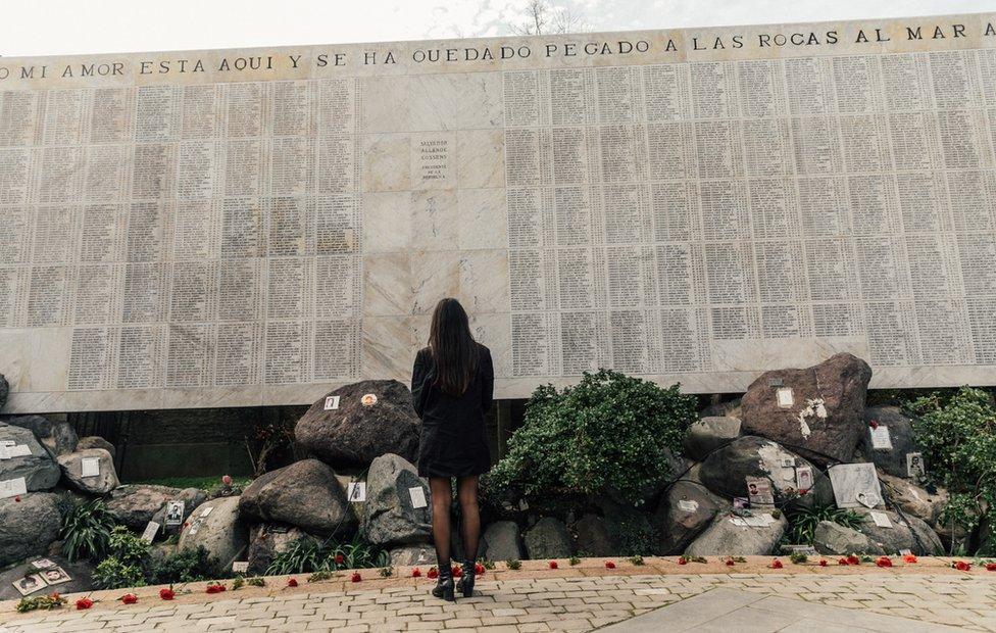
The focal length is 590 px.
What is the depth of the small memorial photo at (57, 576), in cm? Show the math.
Edge pixels: (39, 572), (72, 579)
Physical size ≈ 38.0 cm
Size in the image = √((72 − 39)² + (579 − 572)²) = 34 px
Depth = focal length × physical size ÷ size in the image = 590 × 38.0 ÷ 34 = 659.4 cm
